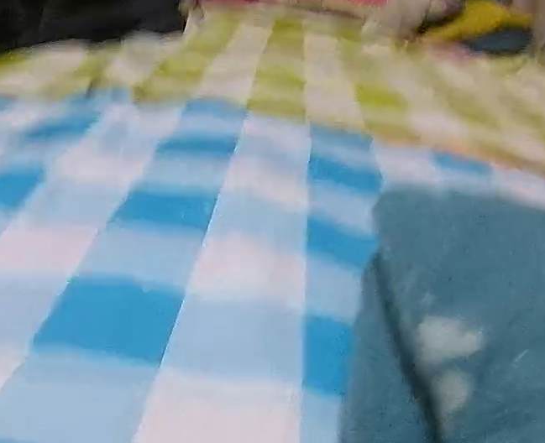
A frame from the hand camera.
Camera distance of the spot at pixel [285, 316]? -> 27.8 centimeters
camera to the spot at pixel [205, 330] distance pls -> 25.8 centimeters
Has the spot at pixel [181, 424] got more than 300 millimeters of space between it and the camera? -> No
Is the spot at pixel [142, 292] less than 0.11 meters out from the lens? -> No
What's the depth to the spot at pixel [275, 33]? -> 97.7 centimeters
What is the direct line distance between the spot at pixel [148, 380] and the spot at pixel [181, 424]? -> 2.6 centimeters
